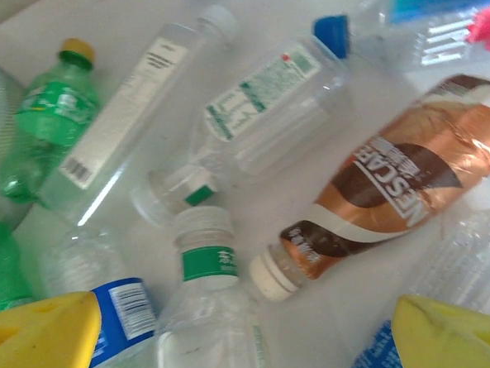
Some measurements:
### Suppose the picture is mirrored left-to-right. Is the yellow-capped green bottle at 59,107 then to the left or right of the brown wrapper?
right

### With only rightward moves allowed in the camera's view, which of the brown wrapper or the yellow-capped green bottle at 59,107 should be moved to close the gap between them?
the yellow-capped green bottle

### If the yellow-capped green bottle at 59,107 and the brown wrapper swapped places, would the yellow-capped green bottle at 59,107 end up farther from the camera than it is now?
no

